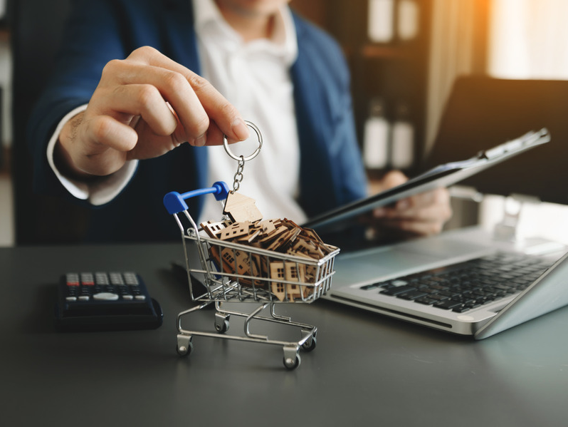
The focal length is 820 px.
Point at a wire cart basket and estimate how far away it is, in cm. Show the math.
Location: (246, 281)
Edges: (164, 202), (316, 331)
Size in the image = √((316 - 164)² + (331 - 202)²) = 199 px
Real size ≈ 13.5 cm
Distance from the camera = focal length · real size / size in the image = 820 · 13.5 / 199 = 55.6 cm
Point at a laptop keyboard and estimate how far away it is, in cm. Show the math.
Location: (466, 281)
Edges: (362, 289), (550, 264)
Size in the image = √((550 - 362)² + (289 - 264)²) = 190 px
Real size ≈ 16.9 cm
Distance from the camera = focal length · real size / size in the image = 820 · 16.9 / 190 = 72.9 cm
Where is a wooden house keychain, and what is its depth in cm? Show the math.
Location: (235, 199)
Edges: (240, 222), (246, 120)
Size in the image = √((246 - 240)² + (222 - 120)²) = 102 px
Real size ≈ 7.2 cm
Distance from the camera = focal length · real size / size in the image = 820 · 7.2 / 102 = 57.9 cm
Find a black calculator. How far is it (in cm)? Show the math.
Location: (104, 303)
Edges: (58, 300), (160, 307)
Size in the image = √((160 - 58)² + (307 - 300)²) = 102 px
Real size ≈ 8.0 cm
Distance from the camera = focal length · real size / size in the image = 820 · 8.0 / 102 = 64.3 cm
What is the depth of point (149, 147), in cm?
73.1
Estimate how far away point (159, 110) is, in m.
0.626
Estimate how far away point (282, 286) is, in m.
0.550
